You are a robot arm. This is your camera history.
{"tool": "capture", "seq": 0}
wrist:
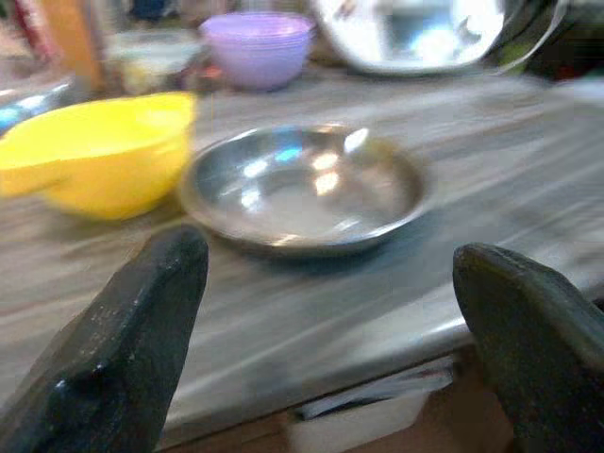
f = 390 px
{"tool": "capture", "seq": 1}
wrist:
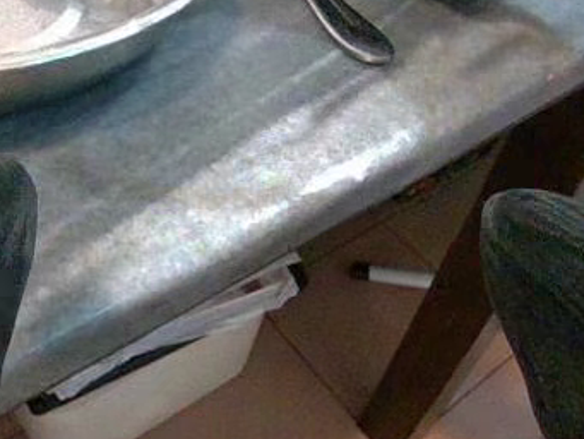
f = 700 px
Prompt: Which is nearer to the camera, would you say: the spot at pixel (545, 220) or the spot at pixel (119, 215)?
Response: Closer: the spot at pixel (545, 220)

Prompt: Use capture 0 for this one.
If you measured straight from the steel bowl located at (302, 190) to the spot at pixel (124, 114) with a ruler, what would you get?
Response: It's about 141 millimeters.

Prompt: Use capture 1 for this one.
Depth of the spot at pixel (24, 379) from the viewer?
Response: The camera is 142 millimeters from the spot at pixel (24, 379).

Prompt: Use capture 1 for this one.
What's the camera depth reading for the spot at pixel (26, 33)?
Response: I'd say 203 millimeters.

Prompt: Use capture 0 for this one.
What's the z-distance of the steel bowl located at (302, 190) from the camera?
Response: Its depth is about 278 millimeters.

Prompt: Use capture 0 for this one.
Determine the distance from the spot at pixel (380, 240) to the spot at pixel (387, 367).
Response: approx 66 millimeters

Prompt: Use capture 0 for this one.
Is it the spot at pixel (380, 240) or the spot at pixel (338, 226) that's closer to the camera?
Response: The nearer one is the spot at pixel (380, 240).

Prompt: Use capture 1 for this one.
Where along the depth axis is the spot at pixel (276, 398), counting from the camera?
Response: That's 918 millimeters.

